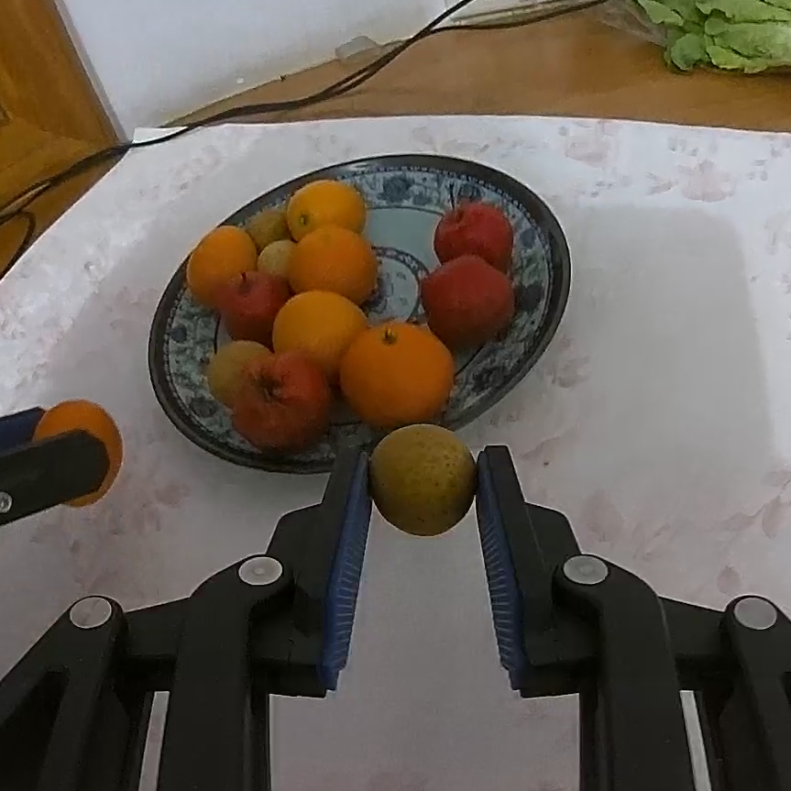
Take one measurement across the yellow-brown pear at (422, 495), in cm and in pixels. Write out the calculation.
Actual size ≈ 2.4 cm
Opposite edges: (422, 423), (422, 536)
Size in pixels = 536 − 423 = 113 px
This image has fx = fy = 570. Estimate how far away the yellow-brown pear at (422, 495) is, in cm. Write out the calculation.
Depth = focal length × actual size ÷ size in pixels = 570 × 2.4 ÷ 113 = 12.1 cm
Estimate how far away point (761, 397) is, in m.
0.168
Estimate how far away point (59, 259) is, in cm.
32.6
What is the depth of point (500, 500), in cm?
9.7
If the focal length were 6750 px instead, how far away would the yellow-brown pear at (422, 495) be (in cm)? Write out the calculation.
Depth = focal length × actual size ÷ size in pixels = 6750 × 2.4 ÷ 113 = 143.4 cm
